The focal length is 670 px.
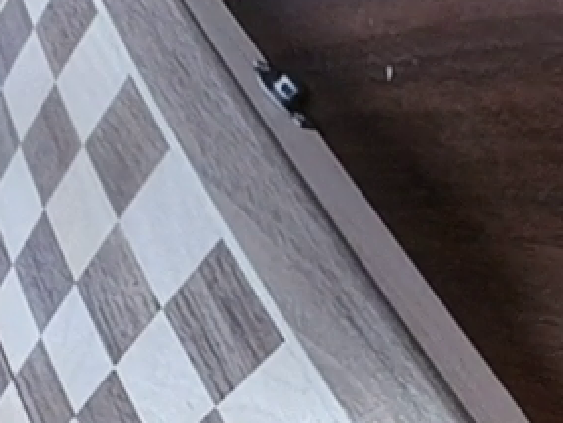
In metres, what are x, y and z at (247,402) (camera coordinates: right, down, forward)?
(-0.009, 0.046, 0.157)

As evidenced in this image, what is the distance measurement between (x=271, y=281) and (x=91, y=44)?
104 millimetres

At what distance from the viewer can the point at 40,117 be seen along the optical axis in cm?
22.3

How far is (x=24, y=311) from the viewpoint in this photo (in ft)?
0.739

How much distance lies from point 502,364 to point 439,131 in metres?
0.056

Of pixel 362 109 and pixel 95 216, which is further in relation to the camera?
pixel 95 216

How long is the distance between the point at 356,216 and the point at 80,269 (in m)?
0.095

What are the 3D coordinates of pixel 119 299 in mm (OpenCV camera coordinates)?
(-47, 25, 190)

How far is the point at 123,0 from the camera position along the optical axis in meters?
0.196

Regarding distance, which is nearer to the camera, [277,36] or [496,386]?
[496,386]

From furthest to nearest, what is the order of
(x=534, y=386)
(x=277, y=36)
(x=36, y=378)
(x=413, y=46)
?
(x=36, y=378) → (x=277, y=36) → (x=413, y=46) → (x=534, y=386)

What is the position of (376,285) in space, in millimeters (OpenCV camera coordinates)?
(20, 15, 139)

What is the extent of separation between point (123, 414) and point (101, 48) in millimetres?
110

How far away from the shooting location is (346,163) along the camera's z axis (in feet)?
0.561

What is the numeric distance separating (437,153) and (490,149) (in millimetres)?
14

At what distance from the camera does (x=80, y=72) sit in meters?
0.208

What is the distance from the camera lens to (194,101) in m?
0.172

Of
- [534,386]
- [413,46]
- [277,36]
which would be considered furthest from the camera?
[277,36]

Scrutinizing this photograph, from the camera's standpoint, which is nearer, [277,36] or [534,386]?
[534,386]

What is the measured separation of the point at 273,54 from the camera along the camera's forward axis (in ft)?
0.617

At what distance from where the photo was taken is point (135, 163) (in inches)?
7.35

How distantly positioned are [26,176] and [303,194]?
0.124 meters

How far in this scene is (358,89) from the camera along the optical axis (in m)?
0.169
